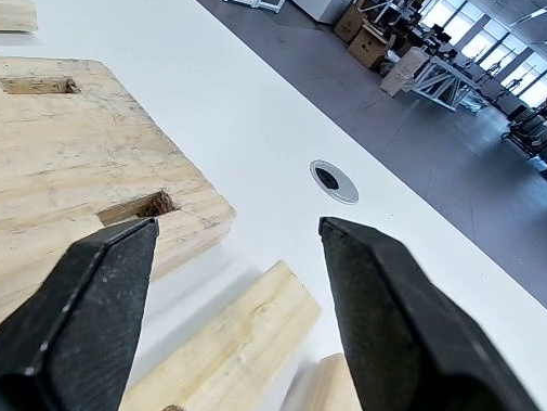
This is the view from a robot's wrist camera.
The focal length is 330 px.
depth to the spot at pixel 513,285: 405 millimeters
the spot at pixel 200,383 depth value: 120 millimeters
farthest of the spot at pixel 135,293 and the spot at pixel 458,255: The spot at pixel 458,255
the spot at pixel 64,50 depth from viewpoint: 233 millimeters
